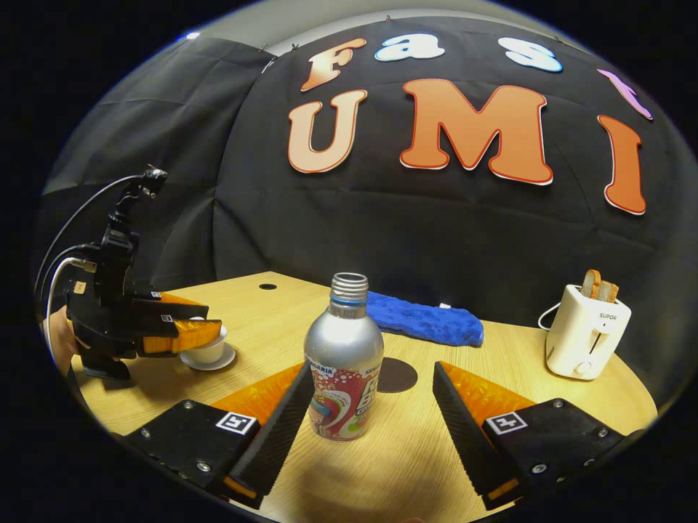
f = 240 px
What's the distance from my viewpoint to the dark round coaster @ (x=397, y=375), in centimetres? The distance from the camera to the dark round coaster @ (x=397, y=375) is 29 cm.
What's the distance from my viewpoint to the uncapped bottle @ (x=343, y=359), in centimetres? The distance from the camera to the uncapped bottle @ (x=343, y=359) is 14 cm.
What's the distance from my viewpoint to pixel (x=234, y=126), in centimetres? The distance from the camera to pixel (x=234, y=126) is 77 cm.
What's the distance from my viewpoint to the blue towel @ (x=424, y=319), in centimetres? The distance from the camera to the blue towel @ (x=424, y=319) is 43 cm.
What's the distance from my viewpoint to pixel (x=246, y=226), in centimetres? The distance from the camera to pixel (x=246, y=226) is 79 cm.
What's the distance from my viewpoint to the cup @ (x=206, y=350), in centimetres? The distance from the camera to the cup @ (x=206, y=350) is 24 cm.
